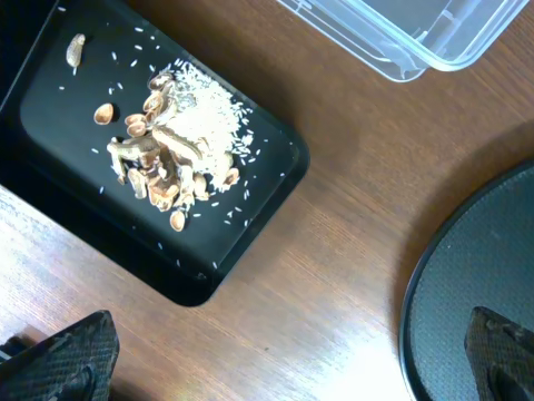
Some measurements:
- Where does the black tray near [20, 129] sit laterally compared with the fingertips in m?
- left: 0.258 meters
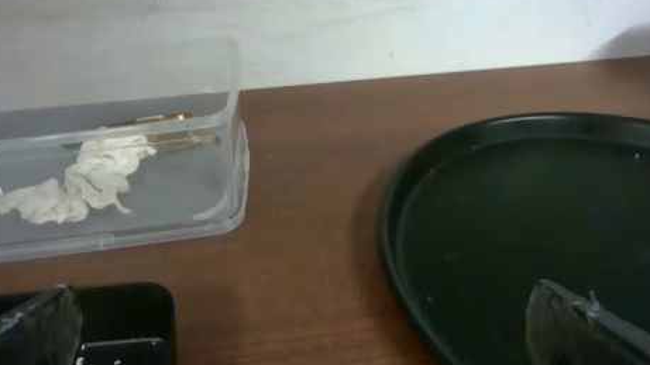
- Where does the black tray near [592, 202] sit laterally compared with the fingertips in m?
- right: 0.237 meters
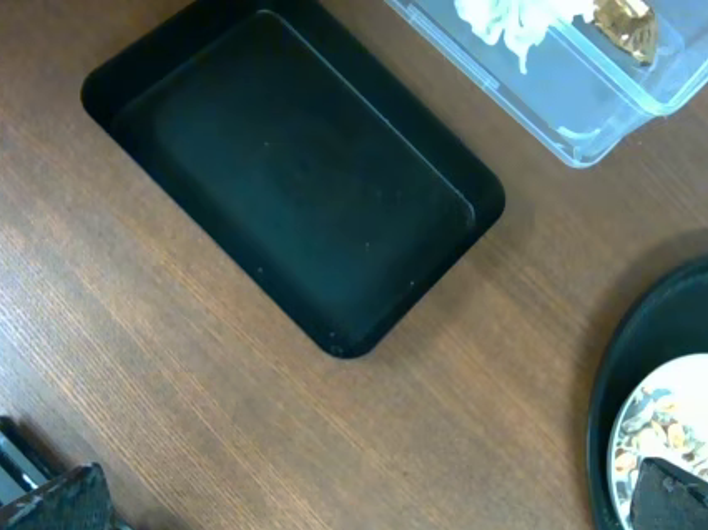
- Where does the black tray near [278, 132] sit laterally compared with the fingertips in m?
- left: 0.077 meters
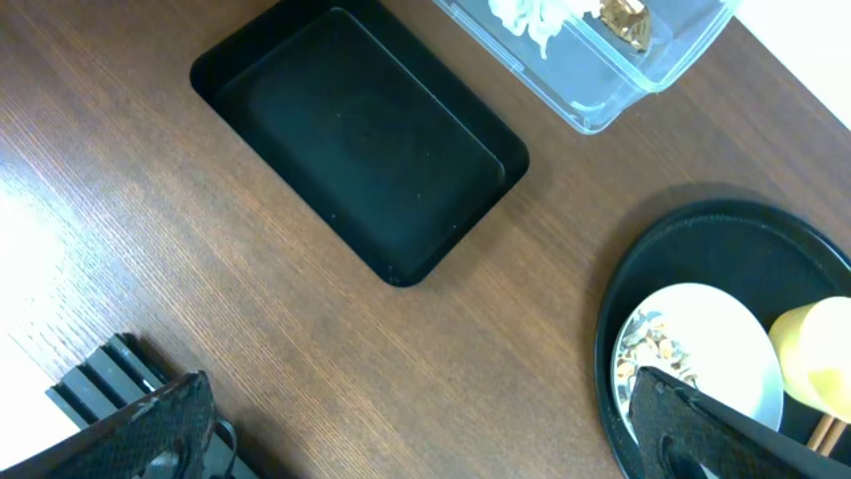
- Where does the black tray near [386, 144] sit laterally compared with the fingertips in m?
- left: 0.039 meters
